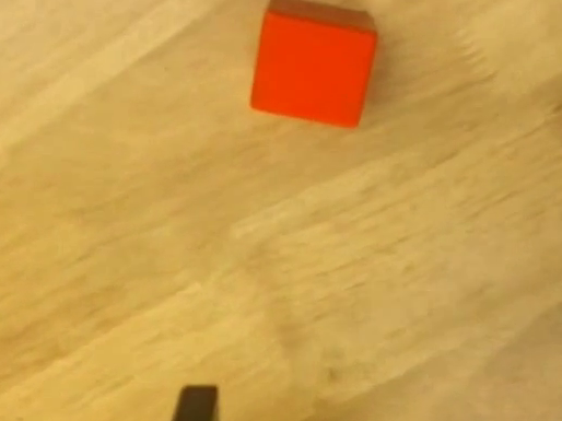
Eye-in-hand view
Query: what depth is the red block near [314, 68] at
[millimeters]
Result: 233 millimeters.
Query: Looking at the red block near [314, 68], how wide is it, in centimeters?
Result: 3.4 centimeters.
